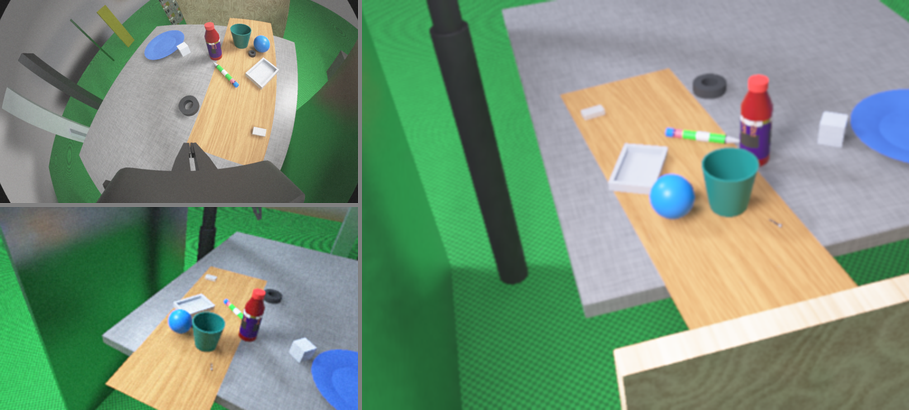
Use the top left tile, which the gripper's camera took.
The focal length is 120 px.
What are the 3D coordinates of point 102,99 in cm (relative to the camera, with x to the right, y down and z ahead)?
(-142.1, -4.3, 197.7)

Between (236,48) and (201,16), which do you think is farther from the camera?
(201,16)

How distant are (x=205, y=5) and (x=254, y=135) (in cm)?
92.6

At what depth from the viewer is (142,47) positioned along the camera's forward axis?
0.66 m

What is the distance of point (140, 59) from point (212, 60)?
386mm

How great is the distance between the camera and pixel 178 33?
1.876 ft

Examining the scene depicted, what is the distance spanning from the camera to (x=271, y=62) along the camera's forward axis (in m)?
0.34

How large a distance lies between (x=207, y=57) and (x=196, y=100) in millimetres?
197

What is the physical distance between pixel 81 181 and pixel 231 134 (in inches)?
104.86

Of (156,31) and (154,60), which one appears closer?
(154,60)

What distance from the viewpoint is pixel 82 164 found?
1560mm

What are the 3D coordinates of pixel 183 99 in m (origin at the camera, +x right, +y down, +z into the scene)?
(0.014, -0.006, 0.391)

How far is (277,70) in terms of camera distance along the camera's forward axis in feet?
1.02

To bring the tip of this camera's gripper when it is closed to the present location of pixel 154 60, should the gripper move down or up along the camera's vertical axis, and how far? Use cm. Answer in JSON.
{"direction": "up", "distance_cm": 24.6}

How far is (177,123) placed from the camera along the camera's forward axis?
385 millimetres

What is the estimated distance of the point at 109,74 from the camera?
7.406ft

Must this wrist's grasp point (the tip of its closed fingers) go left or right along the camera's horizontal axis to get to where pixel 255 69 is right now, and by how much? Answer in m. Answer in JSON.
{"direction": "right", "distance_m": 0.251}

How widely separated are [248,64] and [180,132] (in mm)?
332

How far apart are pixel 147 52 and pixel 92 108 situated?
2.16 meters

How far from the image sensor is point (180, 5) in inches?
31.84

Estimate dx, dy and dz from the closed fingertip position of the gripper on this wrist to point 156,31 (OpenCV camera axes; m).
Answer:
(-0.159, -0.502, 0.566)

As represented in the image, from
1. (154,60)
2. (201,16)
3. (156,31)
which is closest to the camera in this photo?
(154,60)

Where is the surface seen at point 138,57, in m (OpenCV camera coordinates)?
(-0.227, -0.248, 0.632)

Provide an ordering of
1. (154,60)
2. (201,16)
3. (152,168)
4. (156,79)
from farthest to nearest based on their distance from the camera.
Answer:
(201,16), (154,60), (156,79), (152,168)

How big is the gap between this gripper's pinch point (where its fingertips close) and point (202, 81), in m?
0.32

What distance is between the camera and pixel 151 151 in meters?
0.38
